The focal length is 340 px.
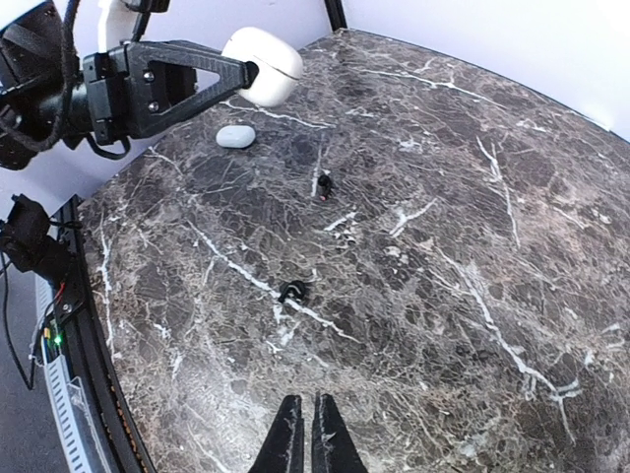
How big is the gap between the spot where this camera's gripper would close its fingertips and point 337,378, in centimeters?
19.8

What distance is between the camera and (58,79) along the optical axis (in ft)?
0.64

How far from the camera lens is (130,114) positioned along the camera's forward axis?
19.2 centimetres

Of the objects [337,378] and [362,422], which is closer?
[362,422]

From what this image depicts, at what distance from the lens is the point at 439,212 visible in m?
0.34

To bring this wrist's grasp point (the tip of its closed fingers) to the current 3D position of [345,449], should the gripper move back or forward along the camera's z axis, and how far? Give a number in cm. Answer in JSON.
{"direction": "back", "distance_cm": 3.0}

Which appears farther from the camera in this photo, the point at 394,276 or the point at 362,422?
the point at 394,276

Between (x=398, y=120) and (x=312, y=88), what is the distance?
0.601ft

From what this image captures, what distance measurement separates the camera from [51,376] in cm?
34.8

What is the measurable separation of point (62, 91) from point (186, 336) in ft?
0.88

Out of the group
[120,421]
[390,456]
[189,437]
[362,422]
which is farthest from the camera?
[120,421]

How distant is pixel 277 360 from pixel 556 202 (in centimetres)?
34.5

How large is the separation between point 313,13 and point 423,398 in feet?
2.61

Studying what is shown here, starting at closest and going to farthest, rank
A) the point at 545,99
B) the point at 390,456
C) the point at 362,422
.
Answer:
the point at 390,456 → the point at 362,422 → the point at 545,99

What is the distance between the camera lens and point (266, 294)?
1.129ft

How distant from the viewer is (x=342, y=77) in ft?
1.78

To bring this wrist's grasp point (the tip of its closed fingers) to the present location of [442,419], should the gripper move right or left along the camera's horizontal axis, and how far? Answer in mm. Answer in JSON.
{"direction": "right", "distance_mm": 111}

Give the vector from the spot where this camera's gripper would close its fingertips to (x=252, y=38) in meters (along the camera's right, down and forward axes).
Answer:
(-0.032, -0.171, 0.084)

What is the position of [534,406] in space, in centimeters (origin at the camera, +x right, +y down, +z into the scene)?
(19.0, 14.0, 21.1)

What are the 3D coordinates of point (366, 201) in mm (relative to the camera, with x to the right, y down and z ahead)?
(69, -41, 377)

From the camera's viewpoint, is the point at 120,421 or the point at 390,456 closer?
the point at 390,456

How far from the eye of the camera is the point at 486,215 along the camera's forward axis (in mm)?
324

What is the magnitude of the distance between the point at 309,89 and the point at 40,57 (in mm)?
444

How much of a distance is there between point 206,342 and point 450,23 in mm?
626

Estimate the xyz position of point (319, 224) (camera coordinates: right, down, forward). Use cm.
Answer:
(1.5, -1.5, 37.7)

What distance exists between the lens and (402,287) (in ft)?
1.01

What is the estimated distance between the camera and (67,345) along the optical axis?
1.222ft
